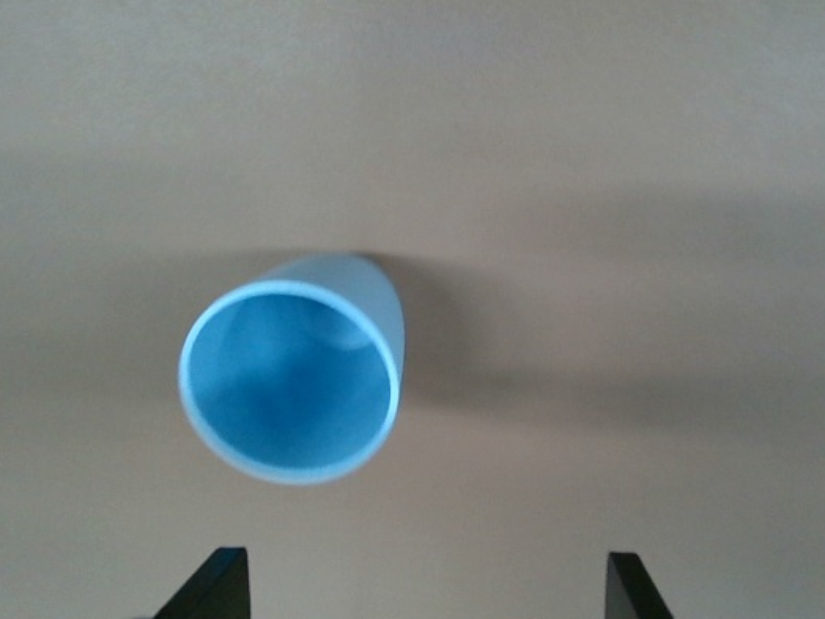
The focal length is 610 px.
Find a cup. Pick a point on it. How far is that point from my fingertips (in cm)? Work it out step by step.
Where the fingertips would meet: at (433, 564), depth ≈ 16.4 cm
Cup: at (292, 378), depth ≈ 28.7 cm
Forward = object depth − fingertip depth = 28.7 − 16.4 = 12.3 cm
Right of the fingertips ≈ -7.5 cm
Down from the fingertips ≈ -4.3 cm
Straight-line distance = √(forward² + right² + down²) = √(12.3² + (-7.5)² + (-4.3)²) = 15.0 cm
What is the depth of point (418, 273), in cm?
30.9
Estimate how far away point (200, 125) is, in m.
0.28
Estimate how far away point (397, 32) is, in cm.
27.1
